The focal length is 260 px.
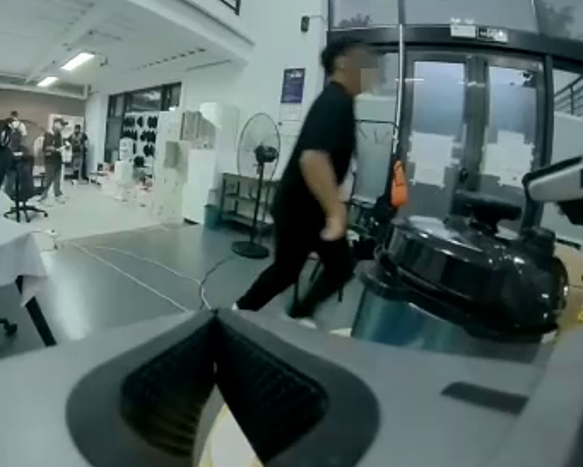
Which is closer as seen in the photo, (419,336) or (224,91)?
(419,336)

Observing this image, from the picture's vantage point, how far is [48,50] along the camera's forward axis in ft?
7.281

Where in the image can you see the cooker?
(472,279)

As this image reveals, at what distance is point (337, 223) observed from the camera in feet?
3.568

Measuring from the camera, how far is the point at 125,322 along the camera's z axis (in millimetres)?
1268

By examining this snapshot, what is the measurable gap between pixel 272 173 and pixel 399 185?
1384 mm

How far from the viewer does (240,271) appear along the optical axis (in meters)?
2.270

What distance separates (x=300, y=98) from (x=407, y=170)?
4.905ft

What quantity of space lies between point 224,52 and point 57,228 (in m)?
3.221

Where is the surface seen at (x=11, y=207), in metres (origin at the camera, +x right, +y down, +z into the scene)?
(-4.138, -0.203, 2.423)

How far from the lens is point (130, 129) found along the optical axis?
14.828 ft

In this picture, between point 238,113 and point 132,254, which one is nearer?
point 132,254

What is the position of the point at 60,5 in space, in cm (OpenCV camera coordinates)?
(-238.6, -250.1, 138.4)

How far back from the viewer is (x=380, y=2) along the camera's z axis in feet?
8.261

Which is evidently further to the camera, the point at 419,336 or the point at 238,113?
the point at 238,113

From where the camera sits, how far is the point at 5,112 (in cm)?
274.8

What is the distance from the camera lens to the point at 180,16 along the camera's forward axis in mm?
1880

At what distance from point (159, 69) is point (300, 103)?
292.8cm
